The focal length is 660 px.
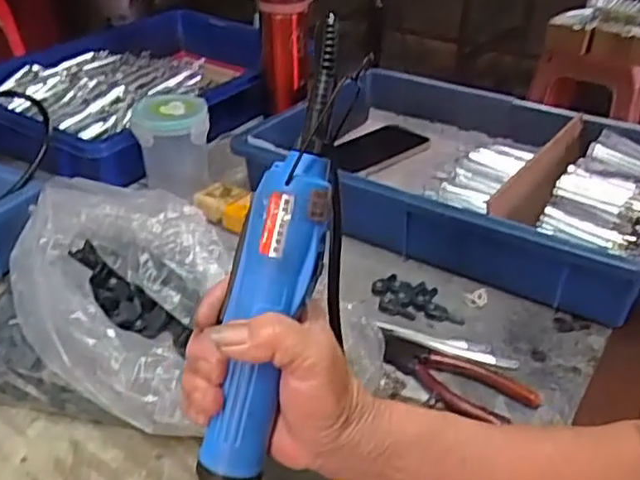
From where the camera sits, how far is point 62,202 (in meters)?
0.553

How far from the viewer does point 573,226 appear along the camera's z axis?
635 millimetres

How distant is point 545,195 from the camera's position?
63.9 cm

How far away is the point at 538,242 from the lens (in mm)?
528

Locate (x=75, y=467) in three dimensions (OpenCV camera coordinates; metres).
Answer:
(-0.162, 0.151, 0.441)

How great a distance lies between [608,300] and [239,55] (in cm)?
75.8

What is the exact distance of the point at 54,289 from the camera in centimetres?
47.6

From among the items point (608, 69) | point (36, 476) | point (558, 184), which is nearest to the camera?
point (36, 476)

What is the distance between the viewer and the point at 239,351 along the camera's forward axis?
30.5cm

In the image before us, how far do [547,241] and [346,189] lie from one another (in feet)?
0.598

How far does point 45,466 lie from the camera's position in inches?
17.38

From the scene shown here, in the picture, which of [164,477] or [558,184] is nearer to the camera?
[164,477]

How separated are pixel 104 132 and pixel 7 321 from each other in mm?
310

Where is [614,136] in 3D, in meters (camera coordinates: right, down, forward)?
(0.306, -0.107, 0.678)

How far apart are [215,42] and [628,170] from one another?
2.177ft

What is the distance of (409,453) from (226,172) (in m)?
0.505

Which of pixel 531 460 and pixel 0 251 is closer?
pixel 531 460

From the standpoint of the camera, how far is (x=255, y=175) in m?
0.689

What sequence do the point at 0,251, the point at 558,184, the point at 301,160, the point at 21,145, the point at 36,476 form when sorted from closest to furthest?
the point at 301,160 → the point at 36,476 → the point at 0,251 → the point at 558,184 → the point at 21,145

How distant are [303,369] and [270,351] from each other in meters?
0.019

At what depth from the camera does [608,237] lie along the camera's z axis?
618mm

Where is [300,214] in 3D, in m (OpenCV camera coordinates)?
(-0.009, -0.012, 0.312)

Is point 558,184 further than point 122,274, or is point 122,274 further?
point 558,184
